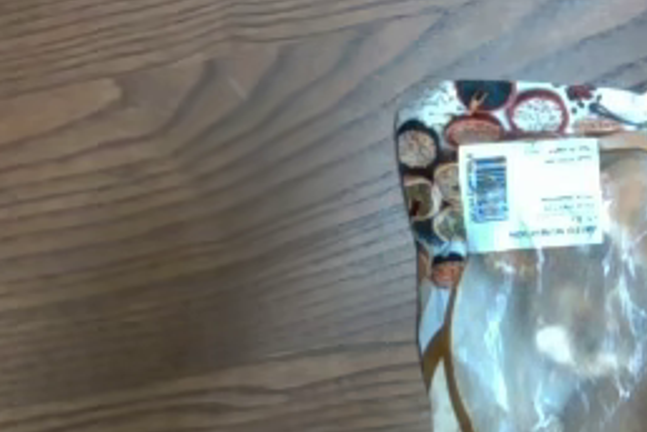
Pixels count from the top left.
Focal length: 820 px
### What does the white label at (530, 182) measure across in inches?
1.9 in

